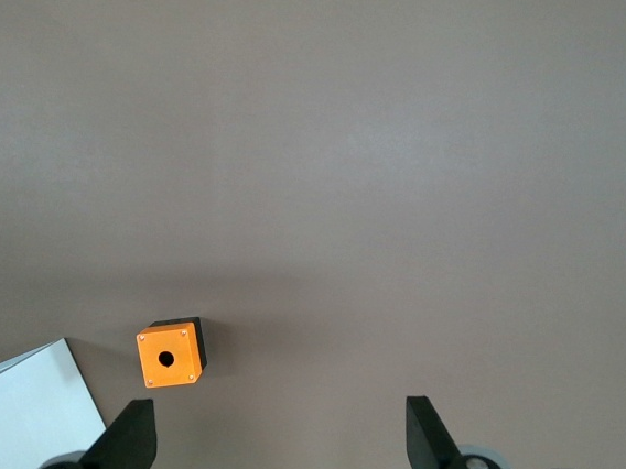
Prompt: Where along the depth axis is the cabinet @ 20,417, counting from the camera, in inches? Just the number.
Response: 19.7

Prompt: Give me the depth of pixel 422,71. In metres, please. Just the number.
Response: 0.598

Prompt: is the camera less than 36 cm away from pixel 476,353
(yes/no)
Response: No

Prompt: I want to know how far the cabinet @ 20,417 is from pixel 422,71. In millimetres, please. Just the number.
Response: 683

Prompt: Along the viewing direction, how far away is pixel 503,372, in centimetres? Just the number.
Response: 63.7

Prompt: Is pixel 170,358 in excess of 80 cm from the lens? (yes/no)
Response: No

